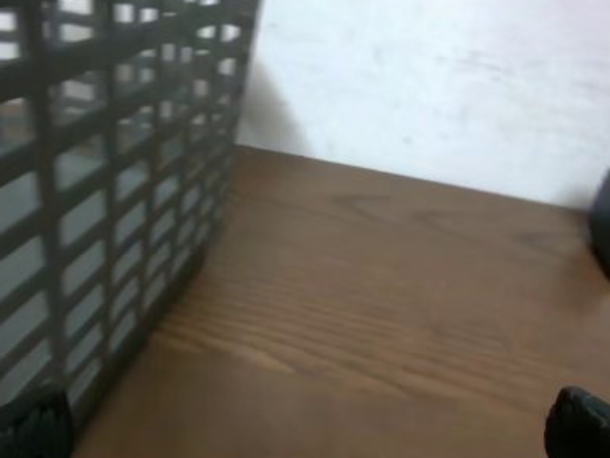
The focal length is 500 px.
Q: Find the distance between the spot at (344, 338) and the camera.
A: That's 0.360 meters.
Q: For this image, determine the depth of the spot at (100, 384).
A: It's about 0.269 meters away.
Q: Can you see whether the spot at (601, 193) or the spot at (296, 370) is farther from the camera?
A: The spot at (601, 193).
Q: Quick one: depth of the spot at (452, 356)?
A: Roughly 0.357 meters from the viewpoint.
